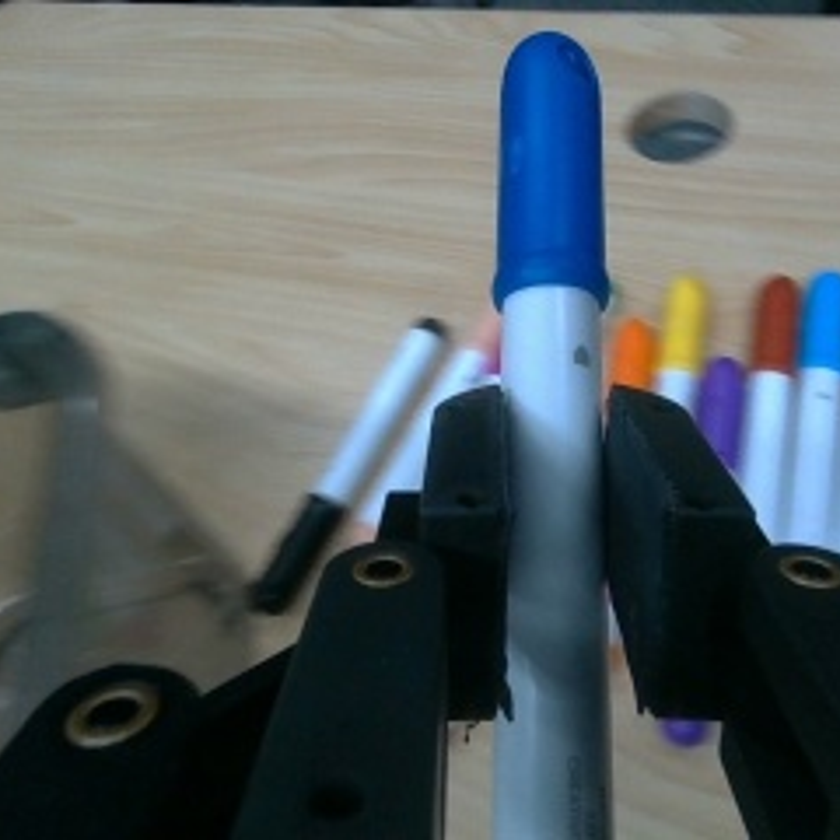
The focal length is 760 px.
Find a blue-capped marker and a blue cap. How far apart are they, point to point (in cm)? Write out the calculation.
Blue-capped marker: at (547, 271), depth ≈ 11.2 cm
Blue cap: at (547, 92), depth ≈ 13.0 cm
Offset in the image plane ≈ 3.4 cm
Depth offset = 13.0 - 11.2 = 1.8 cm
Straight-line distance = √(offset in the image plane² + depth offset²) = √(3.4² + 1.8²) = 3.8 cm
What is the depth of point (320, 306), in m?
0.354
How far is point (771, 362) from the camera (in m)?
0.272
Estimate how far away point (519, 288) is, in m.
0.115
